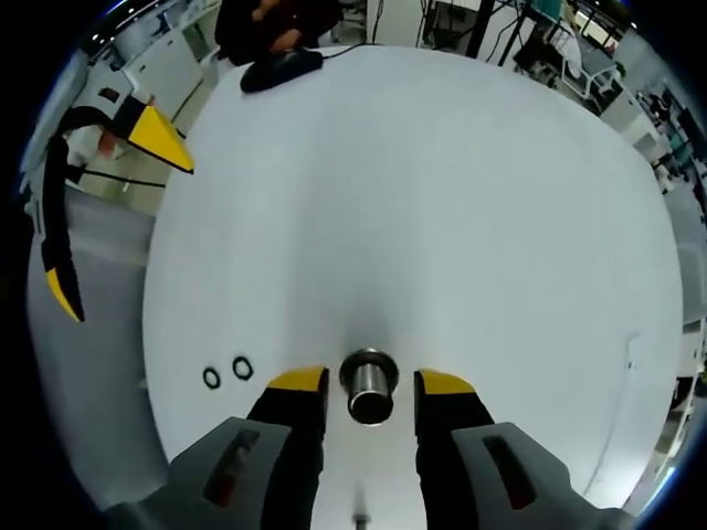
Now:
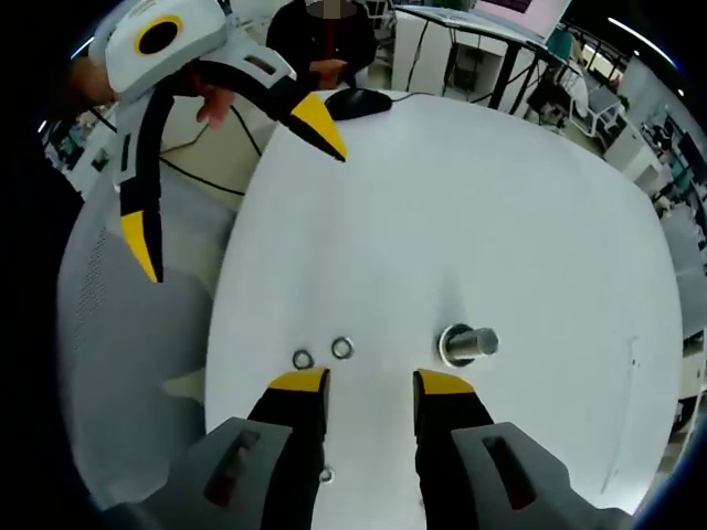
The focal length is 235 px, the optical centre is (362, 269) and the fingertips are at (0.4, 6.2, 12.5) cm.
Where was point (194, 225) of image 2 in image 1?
[113, 245]
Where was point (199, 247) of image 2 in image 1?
[120, 266]
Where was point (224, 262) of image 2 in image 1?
[148, 273]
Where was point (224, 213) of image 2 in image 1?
[141, 224]
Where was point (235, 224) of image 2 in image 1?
[155, 230]
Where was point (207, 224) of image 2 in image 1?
[125, 241]
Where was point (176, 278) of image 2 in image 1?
[104, 299]
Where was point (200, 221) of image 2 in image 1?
[118, 240]
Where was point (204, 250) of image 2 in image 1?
[126, 266]
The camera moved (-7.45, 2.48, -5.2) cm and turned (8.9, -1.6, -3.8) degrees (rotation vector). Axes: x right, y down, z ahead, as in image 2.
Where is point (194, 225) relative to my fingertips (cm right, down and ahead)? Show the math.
Match in image 1: (113, 245)
Lens distortion: too large to triangulate
Estimated depth: about 19.7 cm
Right of the camera: about -17.4 cm
Down from the camera: about -4.6 cm
Offset = (right, down, depth) - fingertips = (-17.4, -4.6, 19.7) - (0.4, 6.2, 12.5) = (-17.8, -10.8, 7.2) cm
Between the fingers? no
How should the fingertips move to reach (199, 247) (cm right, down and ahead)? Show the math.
Match in image 1: (120, 266)
Lens distortion: too large to triangulate
Estimated depth: about 20.5 cm
Right of the camera: about -17.2 cm
Down from the camera: about -2.3 cm
Offset = (right, down, depth) - fingertips = (-17.2, -2.3, 20.5) - (0.4, 6.2, 12.5) = (-17.6, -8.5, 8.0) cm
Between the fingers? no
